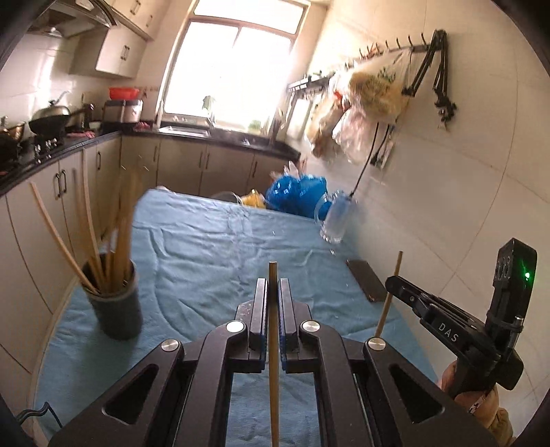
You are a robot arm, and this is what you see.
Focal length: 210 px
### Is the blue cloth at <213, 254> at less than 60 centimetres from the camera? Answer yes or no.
yes

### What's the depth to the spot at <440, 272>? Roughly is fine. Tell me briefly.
About 44 centimetres from the camera.

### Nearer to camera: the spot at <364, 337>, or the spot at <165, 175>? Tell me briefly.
The spot at <364, 337>, by the look of it.

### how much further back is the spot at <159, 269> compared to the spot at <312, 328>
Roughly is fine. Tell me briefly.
Something like 28 centimetres.

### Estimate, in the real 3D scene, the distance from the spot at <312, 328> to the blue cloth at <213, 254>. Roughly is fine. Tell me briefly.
Estimated: 40 centimetres.

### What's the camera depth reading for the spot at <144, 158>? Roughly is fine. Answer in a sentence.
The depth is 134 centimetres.

